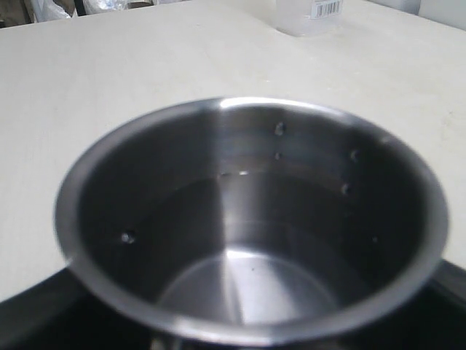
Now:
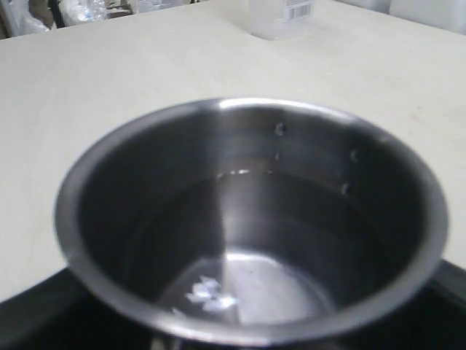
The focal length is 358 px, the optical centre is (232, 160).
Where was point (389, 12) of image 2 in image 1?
[417, 13]
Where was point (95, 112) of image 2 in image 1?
[117, 101]
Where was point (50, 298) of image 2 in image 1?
on the gripper
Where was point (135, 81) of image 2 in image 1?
[158, 72]
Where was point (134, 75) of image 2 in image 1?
[157, 66]
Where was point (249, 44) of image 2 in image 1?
[274, 39]
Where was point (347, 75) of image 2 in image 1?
[375, 76]
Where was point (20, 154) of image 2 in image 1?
[43, 139]
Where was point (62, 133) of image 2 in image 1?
[85, 120]
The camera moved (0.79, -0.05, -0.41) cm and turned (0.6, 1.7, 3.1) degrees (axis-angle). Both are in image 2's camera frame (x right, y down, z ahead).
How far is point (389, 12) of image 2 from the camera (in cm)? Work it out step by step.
In image 1: (417, 13)
Lens distortion: small
Corrected for the turn = (417, 13) rotated by (-0.6, -1.7, -3.1) degrees = (395, 10)
Parallax in x = 395 − 389 = 6 px, too small to triangulate
Depth by eye ≈ 43.8 cm
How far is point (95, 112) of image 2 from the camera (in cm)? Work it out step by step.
In image 1: (117, 101)
Lens distortion: small
Corrected for the turn = (117, 101) rotated by (-0.6, -1.7, -3.1) degrees = (102, 111)
Parallax in x = 102 − 95 = 7 px, too small to triangulate
Depth by eye ≈ 28.1 cm
